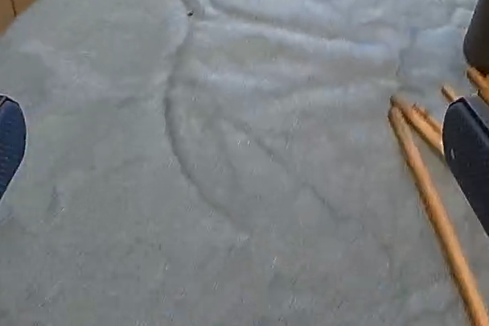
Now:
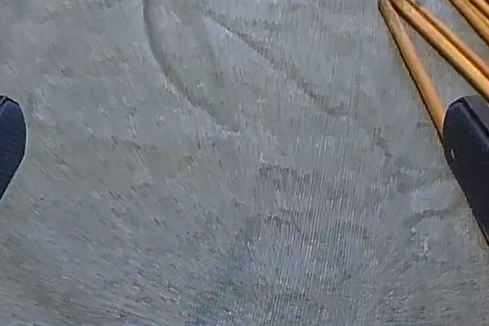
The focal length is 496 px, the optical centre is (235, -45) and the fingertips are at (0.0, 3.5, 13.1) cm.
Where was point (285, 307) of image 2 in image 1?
out of view
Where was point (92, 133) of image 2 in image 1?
[111, 233]
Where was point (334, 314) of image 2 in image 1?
out of view
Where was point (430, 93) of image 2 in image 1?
[434, 201]
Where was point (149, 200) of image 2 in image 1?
[165, 300]
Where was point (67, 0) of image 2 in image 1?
[88, 95]
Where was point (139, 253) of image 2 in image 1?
out of view
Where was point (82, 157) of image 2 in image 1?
[100, 255]
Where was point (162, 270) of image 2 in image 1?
out of view
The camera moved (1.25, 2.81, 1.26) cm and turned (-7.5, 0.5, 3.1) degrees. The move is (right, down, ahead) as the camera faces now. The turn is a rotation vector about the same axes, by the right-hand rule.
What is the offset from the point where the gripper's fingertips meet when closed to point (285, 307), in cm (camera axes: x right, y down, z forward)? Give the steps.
In image 1: out of view, so can't triangulate
Depth by eye ≈ 15.8 cm
Right of the camera ≈ 2.0 cm
Down from the camera ≈ 13.8 cm
Offset = (right, down, depth) - fingertips = (2.0, 13.8, 15.8) - (0.0, 3.5, 13.1) = (2.0, 10.3, 2.7) cm
Between the fingers? no
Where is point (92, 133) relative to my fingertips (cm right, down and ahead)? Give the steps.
In image 1: (111, 233)
Lens distortion: too large to triangulate
Depth by eye ≈ 23.0 cm
Right of the camera ≈ -7.1 cm
Down from the camera ≈ 8.9 cm
Offset = (right, down, depth) - fingertips = (-7.1, 8.9, 23.0) - (0.0, 3.5, 13.1) = (-7.1, 5.4, 9.9) cm
Between the fingers? no
